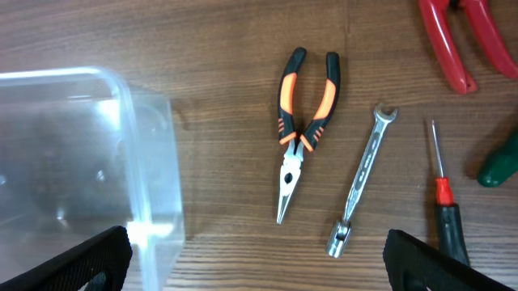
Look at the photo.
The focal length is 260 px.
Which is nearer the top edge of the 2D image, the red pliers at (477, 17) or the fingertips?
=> The red pliers at (477, 17).
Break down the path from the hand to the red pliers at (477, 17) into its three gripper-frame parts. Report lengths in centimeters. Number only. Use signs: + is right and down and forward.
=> [+18.3, -7.8, +17.0]
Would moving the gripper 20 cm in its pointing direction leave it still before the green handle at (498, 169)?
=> No.
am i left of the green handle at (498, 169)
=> Yes.
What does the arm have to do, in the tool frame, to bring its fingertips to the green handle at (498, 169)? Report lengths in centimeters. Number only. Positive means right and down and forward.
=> [+19.6, +3.4, +11.3]
